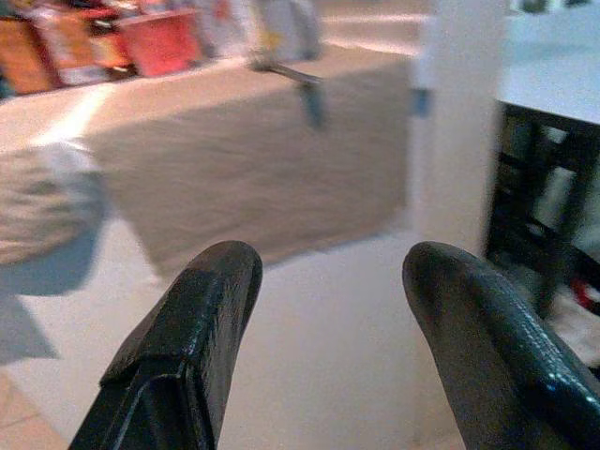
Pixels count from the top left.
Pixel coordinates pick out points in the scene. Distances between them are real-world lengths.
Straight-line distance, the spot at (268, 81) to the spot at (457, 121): 215 mm.
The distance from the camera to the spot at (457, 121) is 431 mm.
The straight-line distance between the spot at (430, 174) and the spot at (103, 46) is 543 mm.
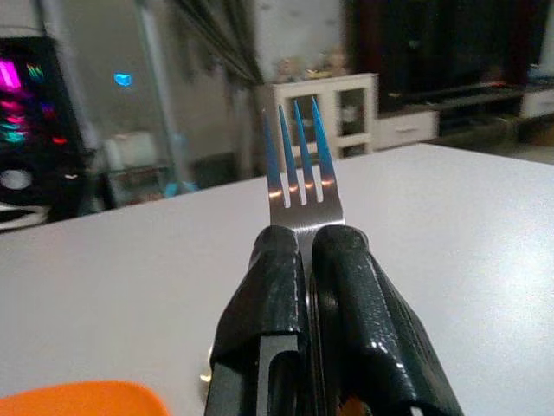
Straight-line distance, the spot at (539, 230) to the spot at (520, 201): 110 mm.
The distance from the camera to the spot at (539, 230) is 448 mm.
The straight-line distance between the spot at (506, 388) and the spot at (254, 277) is 258 mm.
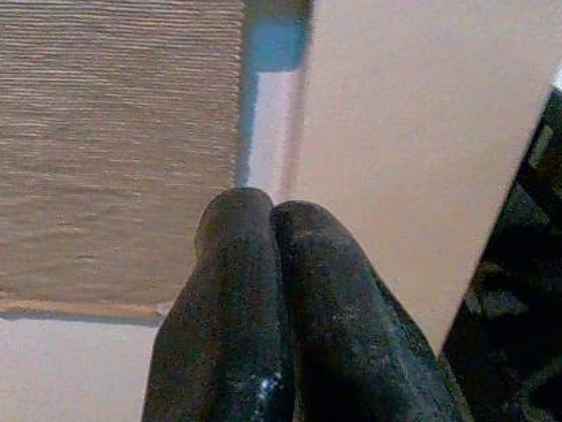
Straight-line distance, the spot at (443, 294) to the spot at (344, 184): 88 mm.
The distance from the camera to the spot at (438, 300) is 282 mm.
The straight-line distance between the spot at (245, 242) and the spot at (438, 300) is 229 mm.
